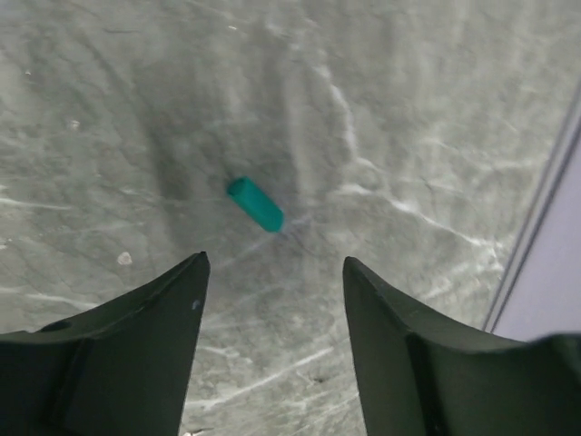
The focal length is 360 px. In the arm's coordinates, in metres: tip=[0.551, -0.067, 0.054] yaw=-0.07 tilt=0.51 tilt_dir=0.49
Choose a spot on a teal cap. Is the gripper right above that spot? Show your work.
Teal cap: at (255, 204)
Going straight down, the gripper lands at: (247, 217)
Error right in the image ≈ 0.002 m
Error up in the image ≈ 0.011 m
Image right, in the arm's axes = (cos(yaw), sin(yaw)) = (cos(-0.07), sin(-0.07)) = (0.998, -0.070)
Image up, in the arm's axes = (-sin(yaw), cos(yaw)) = (0.070, 0.998)
Move = error right × image right + error up × image up = 0.002 × (0.998, -0.070) + 0.011 × (0.070, 0.998) = (0.003, 0.011) m
New position = tip + move = (0.551, -0.067) + (0.003, 0.011) = (0.554, -0.056) m
Length of the move = √(0.003² + 0.011²) = 0.011 m
Lined up (within 0.02 m)? 0.011 < 0.02, so yes
